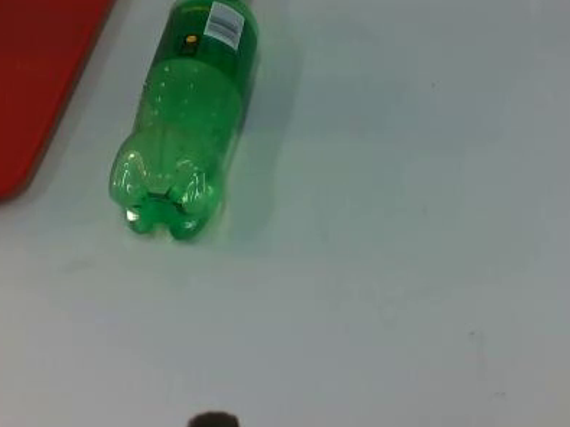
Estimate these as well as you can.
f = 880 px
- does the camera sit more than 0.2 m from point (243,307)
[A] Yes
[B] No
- [A] Yes
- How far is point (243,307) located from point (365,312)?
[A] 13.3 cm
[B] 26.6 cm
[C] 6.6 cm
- [C] 6.6 cm
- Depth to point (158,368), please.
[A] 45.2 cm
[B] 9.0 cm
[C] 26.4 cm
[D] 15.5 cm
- [A] 45.2 cm
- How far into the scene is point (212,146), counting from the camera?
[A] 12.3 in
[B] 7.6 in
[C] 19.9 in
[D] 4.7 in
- [C] 19.9 in
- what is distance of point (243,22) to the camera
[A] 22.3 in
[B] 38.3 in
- [A] 22.3 in
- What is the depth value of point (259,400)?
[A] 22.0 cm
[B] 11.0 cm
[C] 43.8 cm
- [C] 43.8 cm
